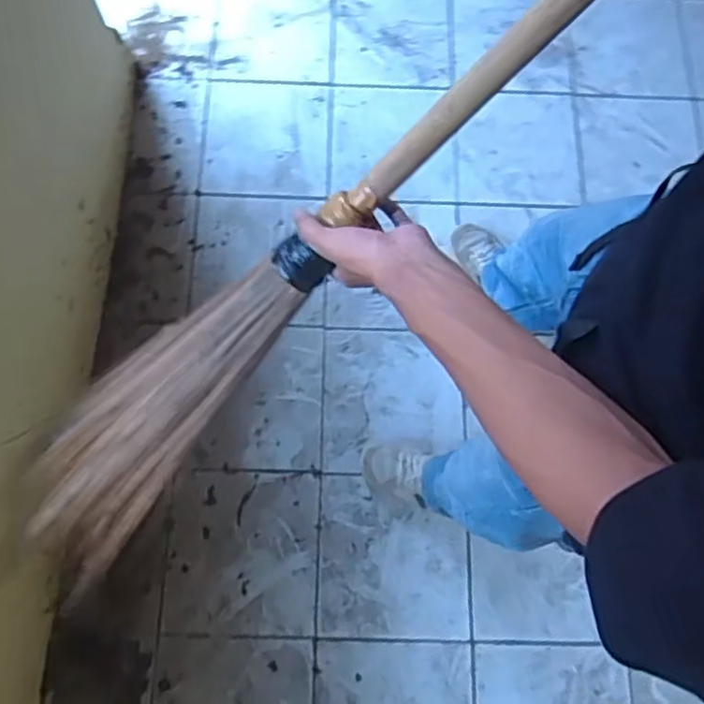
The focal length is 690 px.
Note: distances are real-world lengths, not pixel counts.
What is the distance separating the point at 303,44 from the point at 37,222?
31.73 inches

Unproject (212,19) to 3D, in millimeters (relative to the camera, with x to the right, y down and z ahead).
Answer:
(-349, -833, 1608)

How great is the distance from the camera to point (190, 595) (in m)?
1.422

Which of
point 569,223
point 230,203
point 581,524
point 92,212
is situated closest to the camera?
point 581,524

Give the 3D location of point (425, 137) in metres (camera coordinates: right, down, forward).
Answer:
(0.064, -0.190, 0.582)

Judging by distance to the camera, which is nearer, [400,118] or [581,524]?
[581,524]

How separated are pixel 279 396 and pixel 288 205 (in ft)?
1.422

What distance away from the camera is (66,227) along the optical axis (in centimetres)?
128.2

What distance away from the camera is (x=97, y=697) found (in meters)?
1.376

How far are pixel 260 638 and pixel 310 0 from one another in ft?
4.775

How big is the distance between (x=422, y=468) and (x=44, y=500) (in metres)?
0.765

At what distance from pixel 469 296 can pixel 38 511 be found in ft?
1.882

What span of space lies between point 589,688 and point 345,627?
47.1 centimetres

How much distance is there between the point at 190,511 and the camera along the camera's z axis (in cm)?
143.9

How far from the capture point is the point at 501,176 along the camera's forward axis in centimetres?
158.9

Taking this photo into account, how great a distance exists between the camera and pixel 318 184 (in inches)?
61.41

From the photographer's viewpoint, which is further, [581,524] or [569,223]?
[569,223]

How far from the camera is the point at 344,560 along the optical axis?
1.430 m

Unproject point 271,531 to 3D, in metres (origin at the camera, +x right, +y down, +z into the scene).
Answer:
(-0.163, 0.346, 1.446)

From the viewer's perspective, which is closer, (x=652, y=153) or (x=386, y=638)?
(x=386, y=638)

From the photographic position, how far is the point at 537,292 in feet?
3.612

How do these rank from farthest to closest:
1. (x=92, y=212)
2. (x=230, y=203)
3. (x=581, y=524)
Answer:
(x=230, y=203)
(x=92, y=212)
(x=581, y=524)

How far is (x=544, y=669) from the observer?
4.666ft
